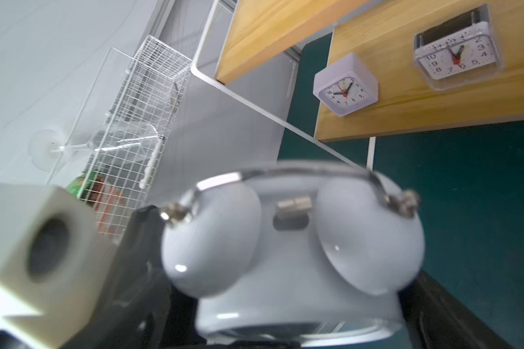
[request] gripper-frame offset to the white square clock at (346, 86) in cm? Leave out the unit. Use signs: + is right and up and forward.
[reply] (+7.4, +1.7, +22.4)
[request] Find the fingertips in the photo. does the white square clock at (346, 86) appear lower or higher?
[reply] higher
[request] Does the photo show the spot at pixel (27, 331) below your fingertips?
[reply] yes
